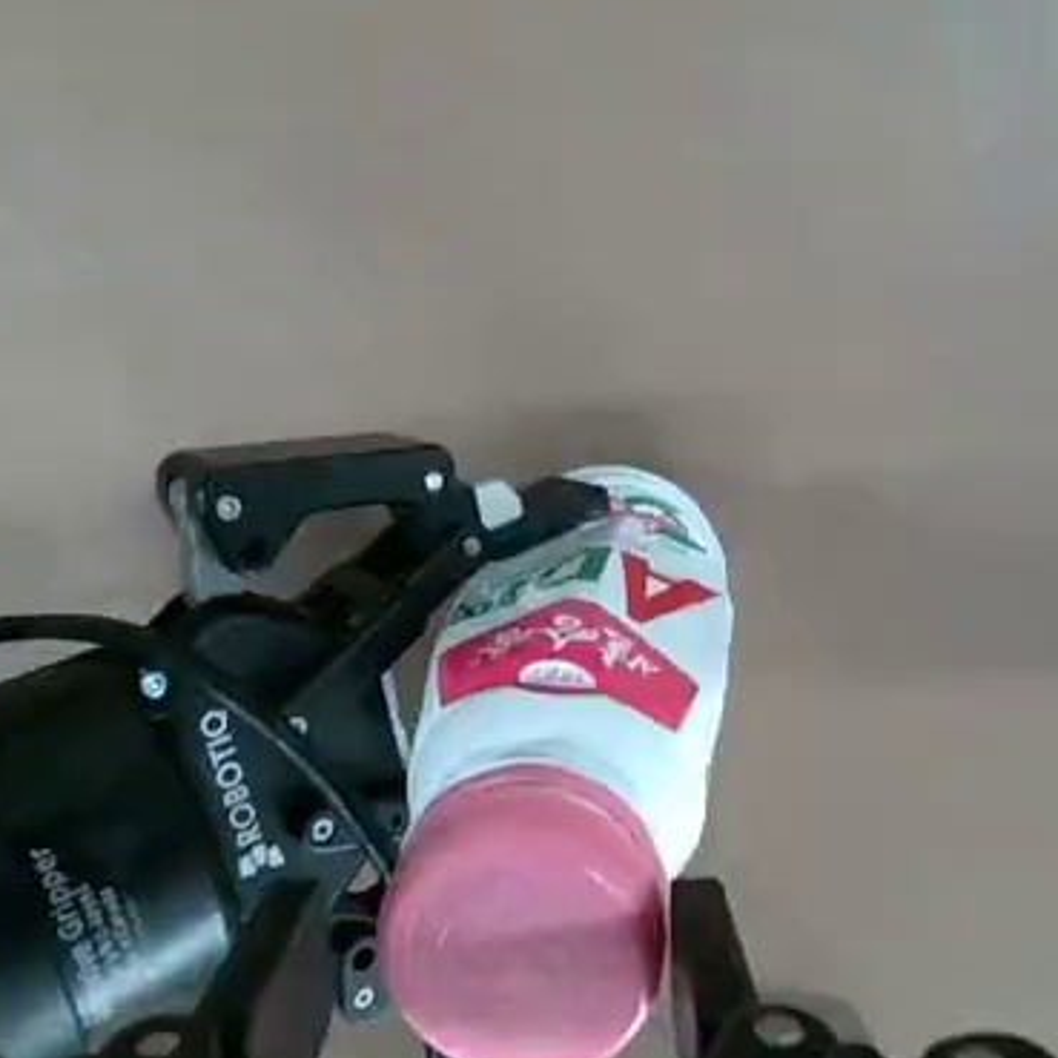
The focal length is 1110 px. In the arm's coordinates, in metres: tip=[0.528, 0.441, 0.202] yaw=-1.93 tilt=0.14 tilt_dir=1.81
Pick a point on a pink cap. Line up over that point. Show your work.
Pink cap: pixel (529, 924)
Going straight down, the gripper lands at: (505, 921)
Error right in the image ≈ 0.004 m
Error up in the image ≈ 0.004 m
Image right, in the arm's axes = (cos(yaw), sin(yaw)) = (cos(-1.93), sin(-1.93)) = (-0.352, -0.936)
Image up, in the arm's axes = (-sin(yaw), cos(yaw)) = (0.936, -0.352)
Move = error right × image right + error up × image up = 0.004 × (-0.352, -0.936) + 0.004 × (0.936, -0.352) = (0.002, -0.005) m
Goal = tip + move = (0.528, 0.441) + (0.002, -0.005) = (0.530, 0.436) m
Distance to move = √(0.002² + (-0.005)²) = 0.005 m
Lined up to begin with (within 0.02 m)? 0.005 < 0.02, so yes
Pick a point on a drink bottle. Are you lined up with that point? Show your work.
Drink bottle: pixel (577, 655)
Going straight down, the gripper lands at: (505, 921)
Error right in the image ≈ 0.005 m
Error up in the image ≈ 0.026 m
Image right, in the arm's axes = (cos(yaw), sin(yaw)) = (cos(-1.93), sin(-1.93)) = (-0.352, -0.936)
Image up, in the arm's axes = (-sin(yaw), cos(yaw)) = (0.936, -0.352)
Move = error right × image right + error up × image up = 0.005 × (-0.352, -0.936) + 0.026 × (0.936, -0.352) = (0.023, -0.014) m
Goal = tip + move = (0.528, 0.441) + (0.023, -0.014) = (0.551, 0.427) m
Distance to move = √(0.023² + (-0.014)²) = 0.027 m
Lined up (within 0.02 m)? 0.027 ≥ 0.02, so no
